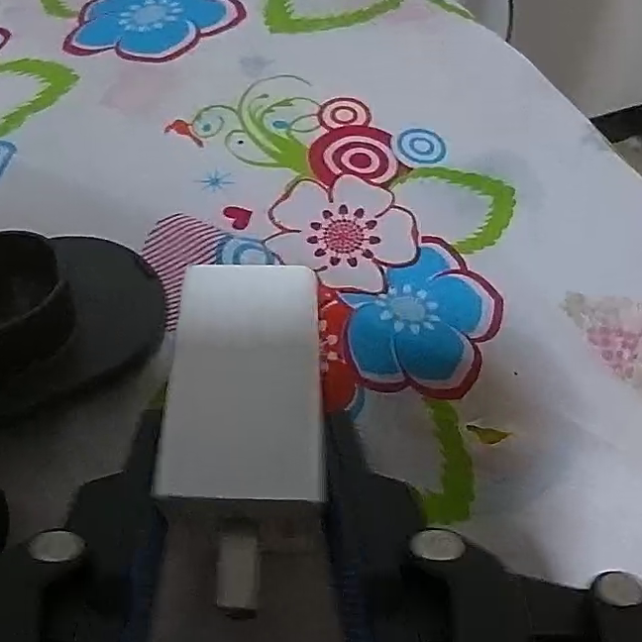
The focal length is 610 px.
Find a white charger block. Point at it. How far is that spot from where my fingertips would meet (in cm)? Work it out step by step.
Where the fingertips would meet: at (247, 444), depth ≈ 12.9 cm
White charger block: at (242, 379), depth ≈ 9.9 cm
Forward = object depth - fingertip depth = 9.9 - 12.9 = -3.0 cm
Right of the fingertips ≈ -0.1 cm
Down from the fingertips ≈ -2.0 cm
Total distance = √(forward² + right² + down²) = √((-3.0)² + (-0.1)² + (-2.0)²) = 3.6 cm
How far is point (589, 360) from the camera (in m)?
0.128
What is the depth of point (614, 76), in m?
0.955
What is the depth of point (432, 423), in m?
0.127
